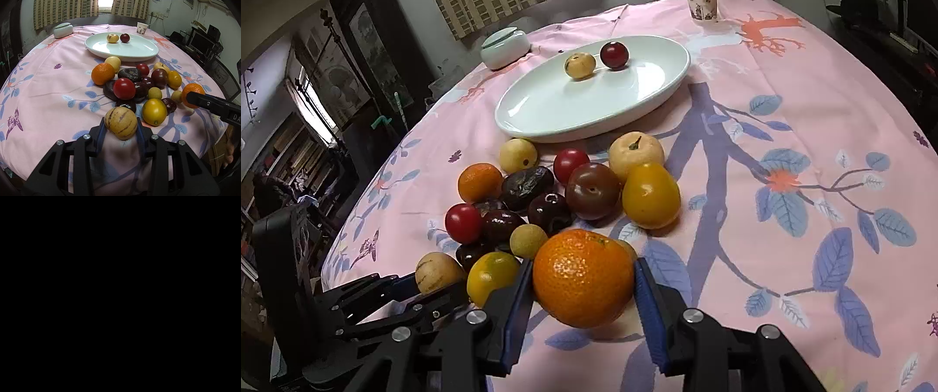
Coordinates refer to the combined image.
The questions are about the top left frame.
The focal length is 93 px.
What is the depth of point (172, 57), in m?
0.317
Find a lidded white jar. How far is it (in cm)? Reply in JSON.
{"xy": [63, 30], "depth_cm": 37.5}
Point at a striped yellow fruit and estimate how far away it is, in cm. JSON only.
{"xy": [120, 119], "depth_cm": 9.3}
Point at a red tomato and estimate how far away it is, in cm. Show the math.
Pixel: (124, 89)
Edge pixels: (112, 89), (135, 89)
Size in pixels = 135 - 112 = 23 px
True size ≈ 3.1 cm
Distance from the camera = focal length · true size / size in pixels = 93 · 3.1 / 23 = 12.5 cm
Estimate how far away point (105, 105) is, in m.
0.148
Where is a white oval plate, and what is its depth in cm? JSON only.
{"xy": [135, 56], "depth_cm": 20.5}
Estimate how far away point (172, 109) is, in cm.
13.9
